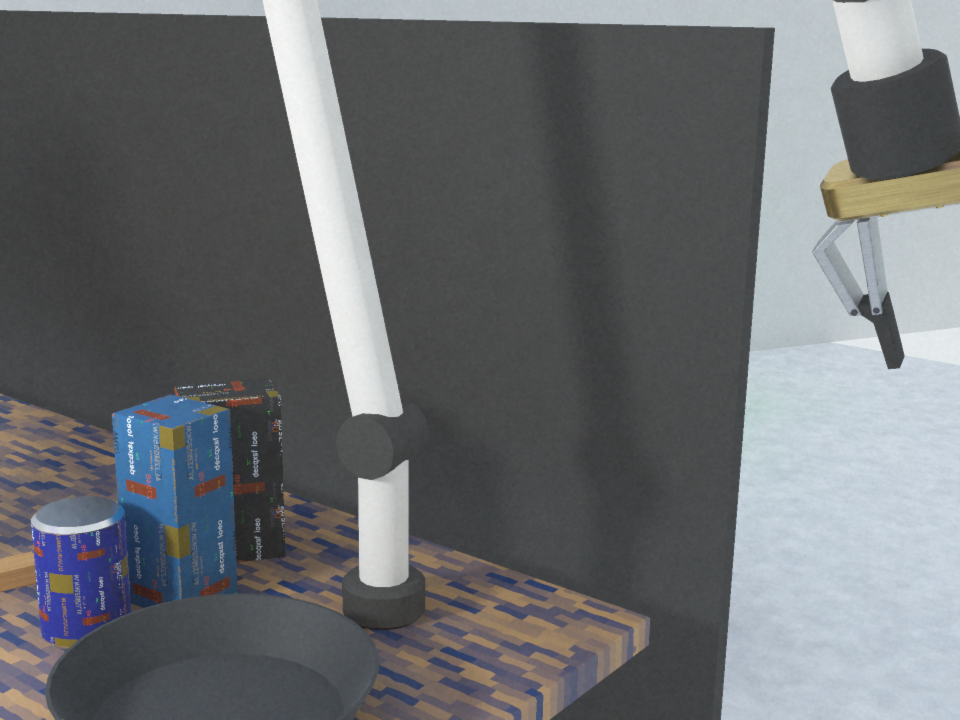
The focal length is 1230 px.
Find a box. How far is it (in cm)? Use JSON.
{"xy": [176, 499], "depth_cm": 103.8}
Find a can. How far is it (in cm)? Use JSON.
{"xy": [80, 567], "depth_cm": 99.9}
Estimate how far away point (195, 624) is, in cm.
101.2
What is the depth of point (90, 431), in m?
1.546
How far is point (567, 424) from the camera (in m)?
1.260
